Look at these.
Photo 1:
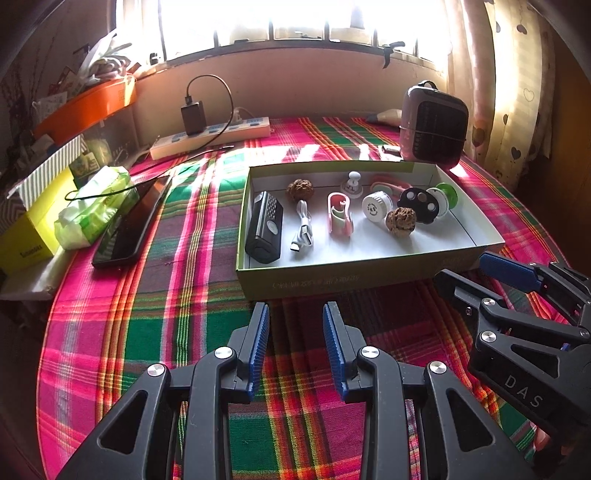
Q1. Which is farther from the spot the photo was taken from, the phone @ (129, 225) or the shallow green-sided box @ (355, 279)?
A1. The phone.

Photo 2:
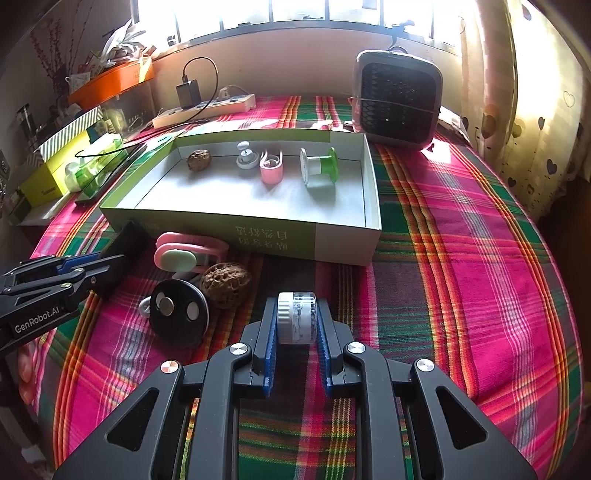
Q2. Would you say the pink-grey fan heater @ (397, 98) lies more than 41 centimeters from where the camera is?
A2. No.

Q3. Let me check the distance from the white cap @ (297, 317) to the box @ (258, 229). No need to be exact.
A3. 6 centimeters.

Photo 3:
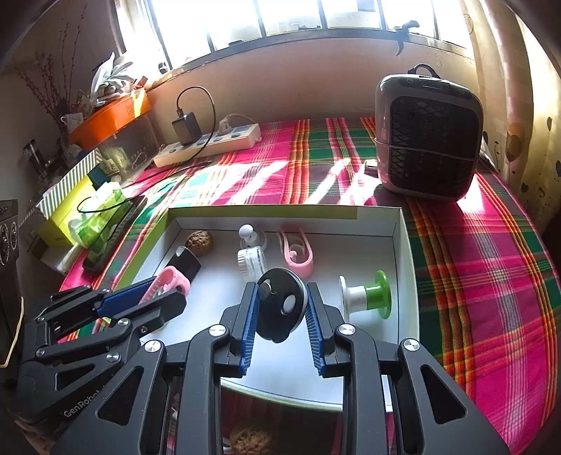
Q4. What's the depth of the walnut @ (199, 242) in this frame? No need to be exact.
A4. 20 centimeters.

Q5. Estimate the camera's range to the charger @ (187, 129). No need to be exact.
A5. 39 centimeters.

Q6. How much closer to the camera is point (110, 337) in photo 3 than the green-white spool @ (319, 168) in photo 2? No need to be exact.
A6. 12 centimeters.

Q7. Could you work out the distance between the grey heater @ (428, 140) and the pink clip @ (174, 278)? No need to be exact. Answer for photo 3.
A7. 24 centimeters.

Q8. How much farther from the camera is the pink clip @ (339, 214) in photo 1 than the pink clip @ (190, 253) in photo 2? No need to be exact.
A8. 9 centimeters.

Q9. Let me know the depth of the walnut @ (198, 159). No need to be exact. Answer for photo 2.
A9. 23 centimeters.

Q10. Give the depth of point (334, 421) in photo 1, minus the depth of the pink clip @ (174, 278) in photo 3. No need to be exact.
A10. -3 centimeters.

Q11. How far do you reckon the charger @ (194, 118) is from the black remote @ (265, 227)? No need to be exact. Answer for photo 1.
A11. 36 centimeters.

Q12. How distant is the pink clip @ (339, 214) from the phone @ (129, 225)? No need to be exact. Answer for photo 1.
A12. 25 centimeters.

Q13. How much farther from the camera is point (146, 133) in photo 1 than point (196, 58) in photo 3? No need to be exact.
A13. 7 centimeters.

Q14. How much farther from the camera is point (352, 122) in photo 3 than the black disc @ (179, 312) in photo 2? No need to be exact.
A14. 28 centimeters.

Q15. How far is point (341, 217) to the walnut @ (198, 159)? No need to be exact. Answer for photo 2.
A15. 17 centimeters.

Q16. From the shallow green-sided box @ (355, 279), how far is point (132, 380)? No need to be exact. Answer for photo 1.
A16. 18 centimeters.

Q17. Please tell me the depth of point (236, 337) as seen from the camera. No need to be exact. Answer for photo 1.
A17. 9 centimeters.

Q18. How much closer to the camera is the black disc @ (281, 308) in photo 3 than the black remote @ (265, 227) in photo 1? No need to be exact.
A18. 7 centimeters.

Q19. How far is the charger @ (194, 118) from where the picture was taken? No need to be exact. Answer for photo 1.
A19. 36 centimeters.

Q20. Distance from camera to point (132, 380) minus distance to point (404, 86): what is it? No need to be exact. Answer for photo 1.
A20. -36 centimeters.

